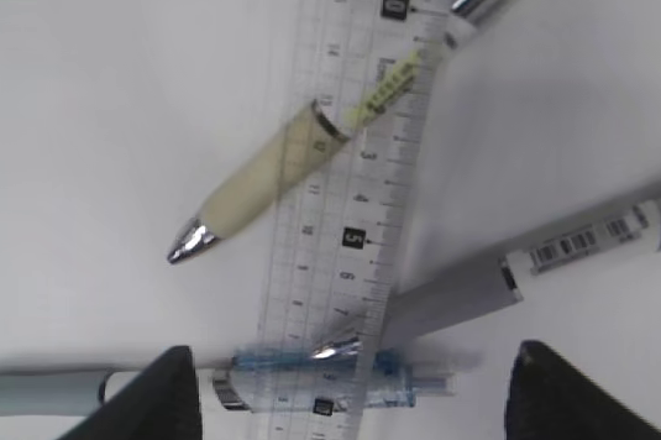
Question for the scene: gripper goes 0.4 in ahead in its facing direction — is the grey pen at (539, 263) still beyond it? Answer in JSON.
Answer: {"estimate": true}
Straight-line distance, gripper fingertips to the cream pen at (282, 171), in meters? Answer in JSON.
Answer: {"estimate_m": 0.044}
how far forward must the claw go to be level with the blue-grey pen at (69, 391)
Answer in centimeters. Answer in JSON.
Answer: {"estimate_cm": 3.8}
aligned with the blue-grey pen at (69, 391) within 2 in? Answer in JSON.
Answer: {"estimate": false}
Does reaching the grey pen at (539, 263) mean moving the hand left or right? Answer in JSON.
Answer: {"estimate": "right"}
